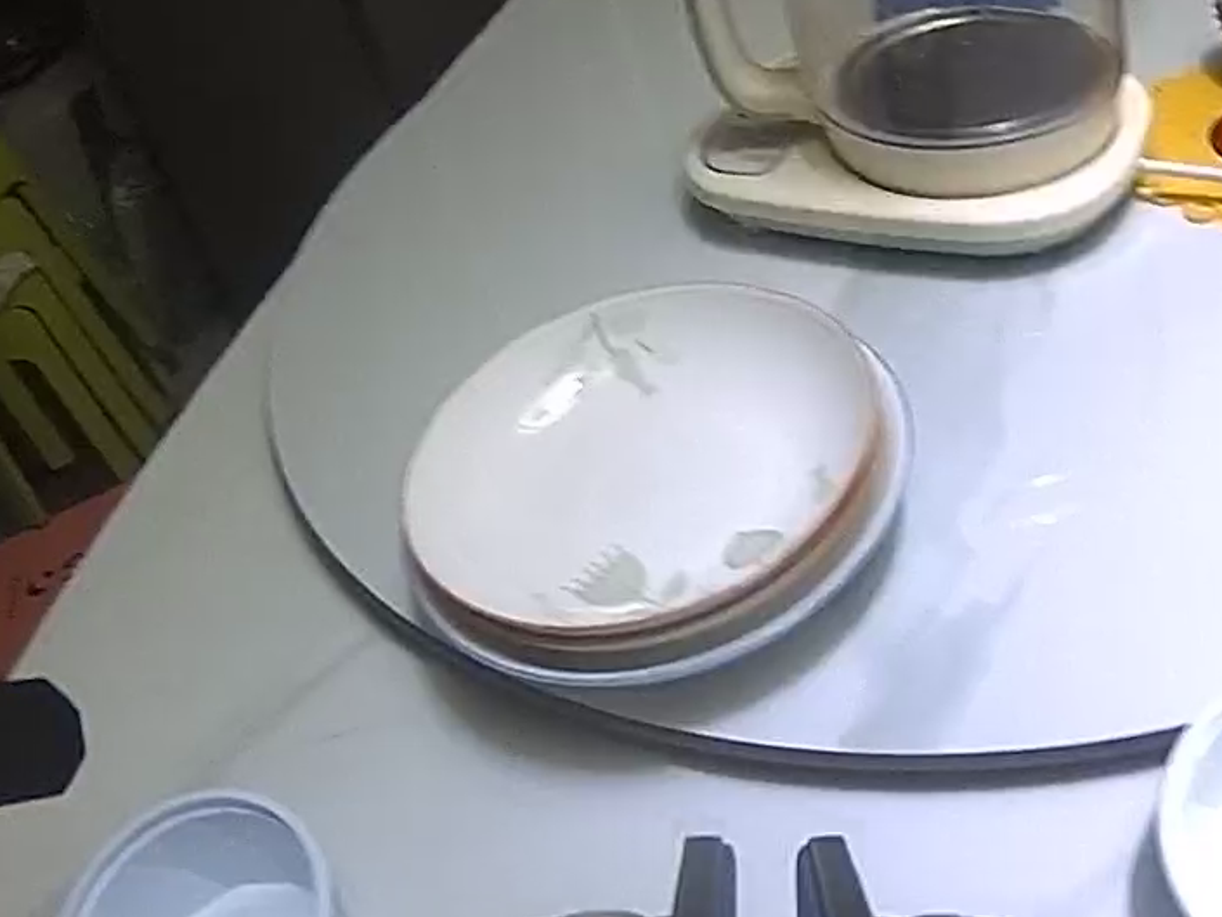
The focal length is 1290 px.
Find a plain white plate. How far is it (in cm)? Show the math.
Position in the image: (637, 460)
Edges: (405, 539), (872, 383)
Size in the image = √((872 - 405)² + (539 - 383)²) = 492 px
True size ≈ 18.5 cm
Distance from the camera = focal length × true size / size in the image = 1290 × 18.5 / 492 = 48.5 cm
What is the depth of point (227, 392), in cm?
70.8
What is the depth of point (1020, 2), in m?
0.51
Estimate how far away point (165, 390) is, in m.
1.95
